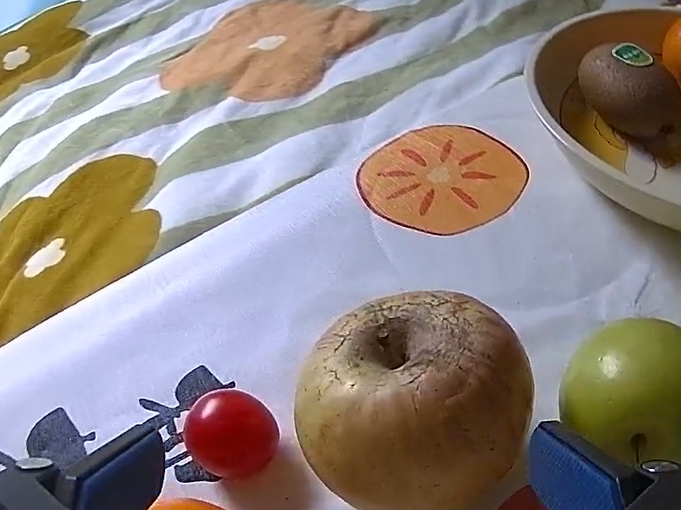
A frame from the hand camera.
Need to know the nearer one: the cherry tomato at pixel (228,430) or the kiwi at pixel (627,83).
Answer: The cherry tomato is the nearer one.
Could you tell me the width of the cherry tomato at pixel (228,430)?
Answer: Just about 3.2 cm.
